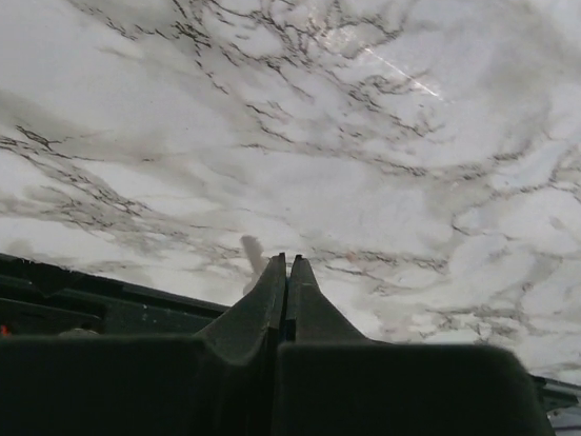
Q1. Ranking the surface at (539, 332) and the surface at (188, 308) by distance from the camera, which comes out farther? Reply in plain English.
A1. The surface at (539, 332) is deeper.

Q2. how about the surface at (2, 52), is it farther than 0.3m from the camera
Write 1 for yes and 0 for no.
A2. 0

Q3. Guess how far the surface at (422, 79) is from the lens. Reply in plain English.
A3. Around 0.180m.

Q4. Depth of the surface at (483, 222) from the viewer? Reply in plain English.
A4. 0.256m from the camera.

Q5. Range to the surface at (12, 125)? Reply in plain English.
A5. The camera is 0.188m from the surface at (12, 125).

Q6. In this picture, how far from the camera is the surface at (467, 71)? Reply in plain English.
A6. It's 0.178m away.

